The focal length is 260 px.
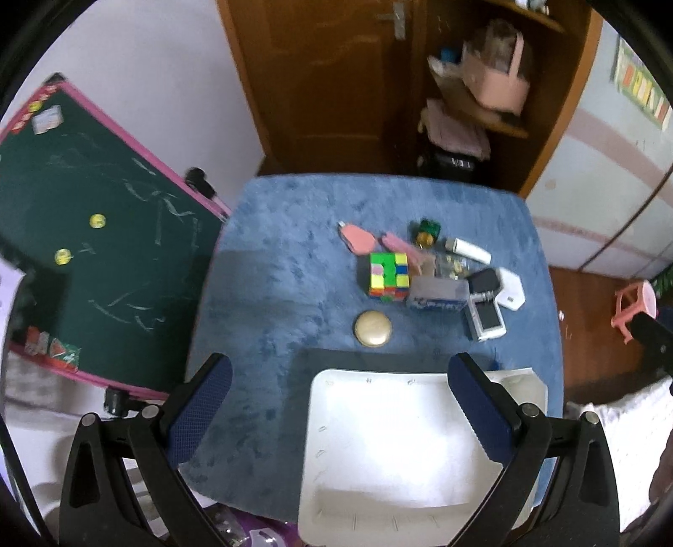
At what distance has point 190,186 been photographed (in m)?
0.537

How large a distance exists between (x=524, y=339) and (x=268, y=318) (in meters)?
0.430

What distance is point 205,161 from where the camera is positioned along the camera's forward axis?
92.4 cm

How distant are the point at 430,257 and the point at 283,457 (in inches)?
15.06

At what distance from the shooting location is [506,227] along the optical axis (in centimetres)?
43.7

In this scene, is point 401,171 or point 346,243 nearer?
point 346,243

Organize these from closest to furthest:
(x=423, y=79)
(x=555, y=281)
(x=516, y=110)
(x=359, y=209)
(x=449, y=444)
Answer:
(x=449, y=444), (x=359, y=209), (x=516, y=110), (x=423, y=79), (x=555, y=281)

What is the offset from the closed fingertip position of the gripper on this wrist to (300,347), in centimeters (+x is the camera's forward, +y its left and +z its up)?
(24.7, 5.5, -6.5)

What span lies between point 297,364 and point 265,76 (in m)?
1.331

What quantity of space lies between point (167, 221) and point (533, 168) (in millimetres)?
1032

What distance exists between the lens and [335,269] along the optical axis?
42.8cm

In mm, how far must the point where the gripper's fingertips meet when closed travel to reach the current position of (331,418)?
254

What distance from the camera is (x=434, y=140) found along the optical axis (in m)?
0.862

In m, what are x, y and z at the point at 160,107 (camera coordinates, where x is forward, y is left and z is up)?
(0.570, 0.602, 0.592)

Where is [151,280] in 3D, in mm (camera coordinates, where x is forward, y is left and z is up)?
(446, 396, 3)

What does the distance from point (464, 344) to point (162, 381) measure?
59.9 cm

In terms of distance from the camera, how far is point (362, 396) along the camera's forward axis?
339 millimetres

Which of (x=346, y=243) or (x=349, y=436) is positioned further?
(x=346, y=243)

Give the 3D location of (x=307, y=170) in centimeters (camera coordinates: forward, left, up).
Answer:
(154.3, 19.2, 70.8)

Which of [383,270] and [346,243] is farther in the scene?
[346,243]

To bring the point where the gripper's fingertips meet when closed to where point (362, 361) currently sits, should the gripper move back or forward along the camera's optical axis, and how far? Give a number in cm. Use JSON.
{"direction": "forward", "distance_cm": 23.1}

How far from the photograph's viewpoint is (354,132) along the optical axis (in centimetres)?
126.1

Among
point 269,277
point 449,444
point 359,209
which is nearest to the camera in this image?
point 449,444

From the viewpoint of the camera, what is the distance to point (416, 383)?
0.338 m

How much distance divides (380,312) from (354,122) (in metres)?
1.212

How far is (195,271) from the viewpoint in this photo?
1.849 feet

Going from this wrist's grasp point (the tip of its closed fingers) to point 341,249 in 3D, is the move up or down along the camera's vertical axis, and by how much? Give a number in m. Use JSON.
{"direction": "up", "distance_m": 0.090}
